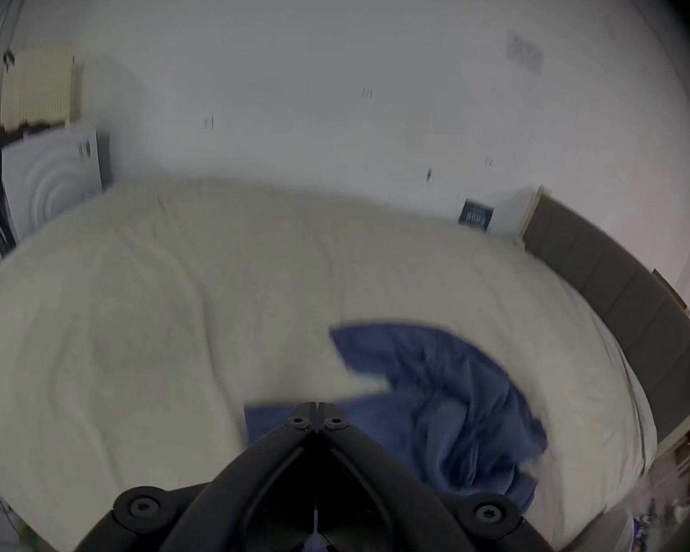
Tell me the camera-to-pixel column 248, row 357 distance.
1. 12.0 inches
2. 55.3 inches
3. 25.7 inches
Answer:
1
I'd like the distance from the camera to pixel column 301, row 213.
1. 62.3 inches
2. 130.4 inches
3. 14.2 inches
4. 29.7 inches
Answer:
4
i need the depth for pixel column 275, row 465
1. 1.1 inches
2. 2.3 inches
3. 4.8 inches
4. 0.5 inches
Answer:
2
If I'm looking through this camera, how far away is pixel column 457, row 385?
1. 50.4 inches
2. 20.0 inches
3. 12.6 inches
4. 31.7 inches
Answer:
3
